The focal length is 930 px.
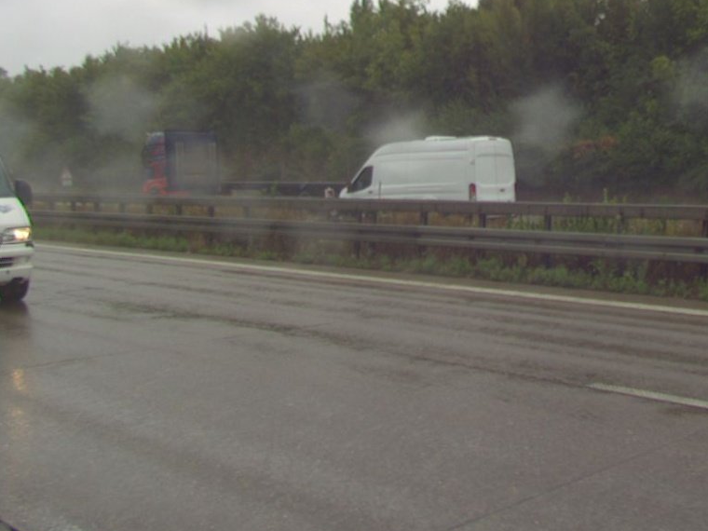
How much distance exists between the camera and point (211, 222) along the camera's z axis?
20820mm

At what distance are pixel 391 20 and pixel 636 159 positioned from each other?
21587 millimetres

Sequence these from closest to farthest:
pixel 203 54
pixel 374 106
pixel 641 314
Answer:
pixel 641 314 < pixel 374 106 < pixel 203 54

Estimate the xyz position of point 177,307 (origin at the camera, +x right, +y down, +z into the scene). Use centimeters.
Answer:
(-212, 48, 1202)

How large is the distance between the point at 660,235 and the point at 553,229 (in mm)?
1773

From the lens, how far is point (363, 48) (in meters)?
57.4

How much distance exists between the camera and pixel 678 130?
39363 millimetres

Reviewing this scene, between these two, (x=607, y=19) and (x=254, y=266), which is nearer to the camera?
(x=254, y=266)

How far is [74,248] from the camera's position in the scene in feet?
78.5

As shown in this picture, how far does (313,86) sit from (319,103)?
135 centimetres

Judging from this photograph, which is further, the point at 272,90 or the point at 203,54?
the point at 203,54

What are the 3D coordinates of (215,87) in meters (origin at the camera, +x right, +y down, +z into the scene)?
(-10.43, -13.34, 72.72)

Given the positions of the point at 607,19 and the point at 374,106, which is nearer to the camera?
the point at 607,19

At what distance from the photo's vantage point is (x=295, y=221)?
66.6 feet

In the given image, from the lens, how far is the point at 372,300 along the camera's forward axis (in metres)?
12.4

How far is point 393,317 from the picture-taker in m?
10.7

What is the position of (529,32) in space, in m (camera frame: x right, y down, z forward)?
(9.33, -12.04, 47.98)

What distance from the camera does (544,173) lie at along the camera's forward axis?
2534 centimetres

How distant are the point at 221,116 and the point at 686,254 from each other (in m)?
63.4

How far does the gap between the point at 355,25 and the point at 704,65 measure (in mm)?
30162

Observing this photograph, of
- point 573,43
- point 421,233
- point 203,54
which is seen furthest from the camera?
point 203,54

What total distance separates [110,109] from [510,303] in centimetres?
7375

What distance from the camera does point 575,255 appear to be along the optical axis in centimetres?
1271
